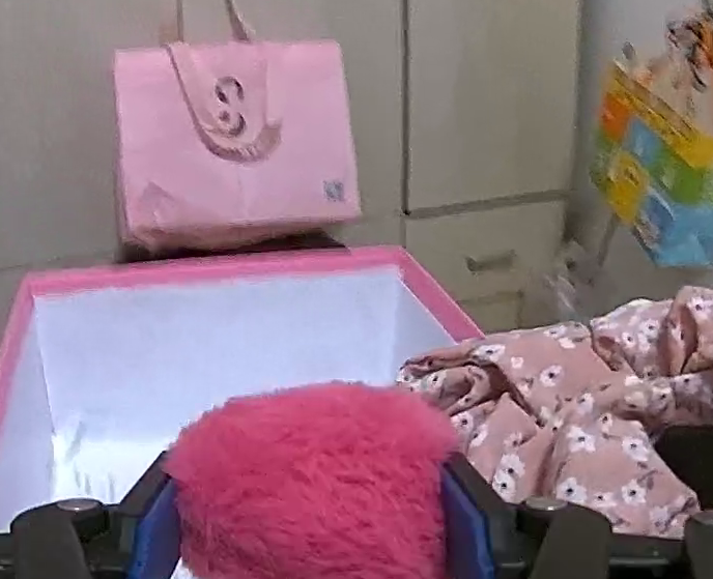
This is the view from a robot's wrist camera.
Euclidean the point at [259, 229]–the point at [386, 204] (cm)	30.6
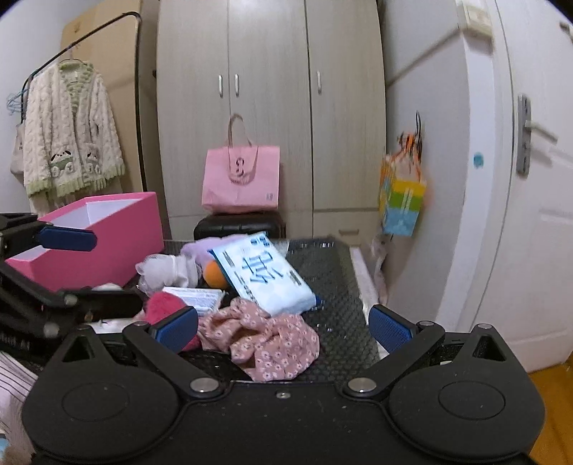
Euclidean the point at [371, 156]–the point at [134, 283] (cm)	109.9
